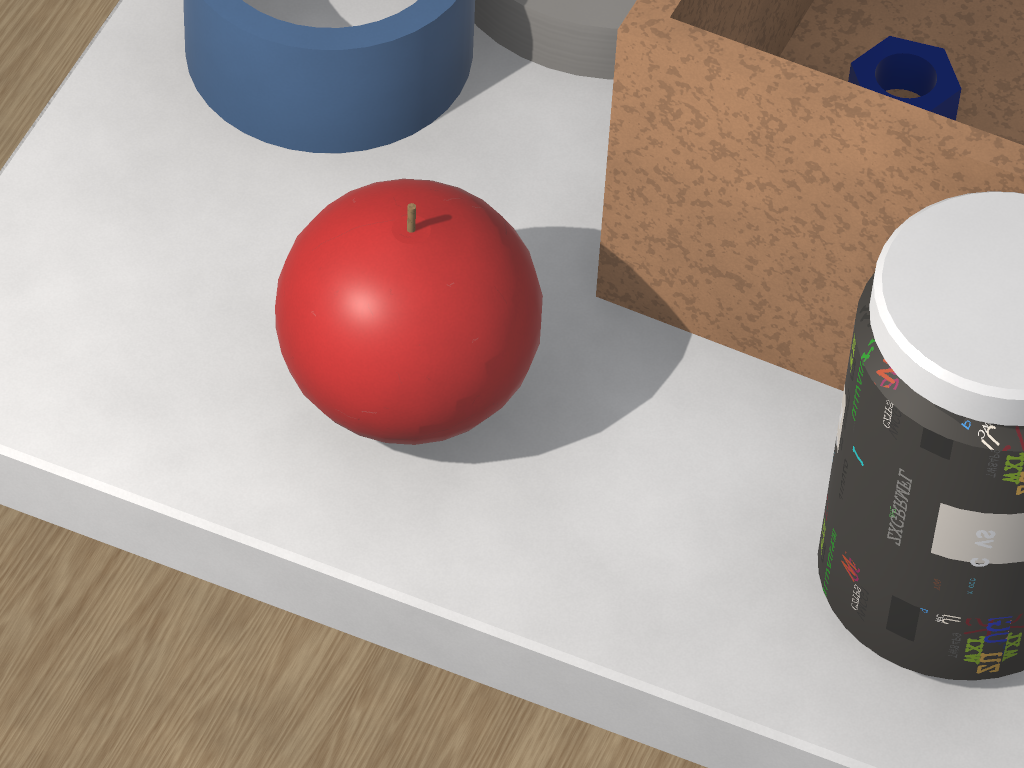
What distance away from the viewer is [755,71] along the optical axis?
1.157 metres

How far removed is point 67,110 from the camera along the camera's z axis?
1301 millimetres

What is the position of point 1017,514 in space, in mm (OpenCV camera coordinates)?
(140, 36, 1101)

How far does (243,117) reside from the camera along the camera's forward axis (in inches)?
50.85

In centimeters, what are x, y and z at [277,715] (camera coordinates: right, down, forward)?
(-13.1, 18.5, 221.9)

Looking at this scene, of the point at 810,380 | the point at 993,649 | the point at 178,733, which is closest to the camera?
the point at 993,649

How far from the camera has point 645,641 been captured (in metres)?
1.174

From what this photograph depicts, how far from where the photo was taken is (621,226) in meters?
1.228

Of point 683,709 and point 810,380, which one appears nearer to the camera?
point 683,709

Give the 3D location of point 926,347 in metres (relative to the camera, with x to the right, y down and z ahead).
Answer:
(0.112, -0.010, 1.075)

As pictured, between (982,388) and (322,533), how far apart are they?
0.745 ft

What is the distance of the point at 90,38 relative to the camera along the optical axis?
2.545m

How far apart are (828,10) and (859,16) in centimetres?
1.1

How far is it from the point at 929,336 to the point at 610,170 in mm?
166

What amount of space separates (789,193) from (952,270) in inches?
4.00

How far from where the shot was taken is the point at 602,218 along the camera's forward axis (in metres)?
1.230

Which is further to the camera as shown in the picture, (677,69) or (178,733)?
(178,733)

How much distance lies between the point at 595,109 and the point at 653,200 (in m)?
0.104

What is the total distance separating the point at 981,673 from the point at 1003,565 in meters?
0.053

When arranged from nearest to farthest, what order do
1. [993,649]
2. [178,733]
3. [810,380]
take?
1. [993,649]
2. [810,380]
3. [178,733]

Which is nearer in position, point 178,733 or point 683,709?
point 683,709

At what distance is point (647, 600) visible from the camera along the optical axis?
3.883 ft

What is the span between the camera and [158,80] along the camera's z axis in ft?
4.301
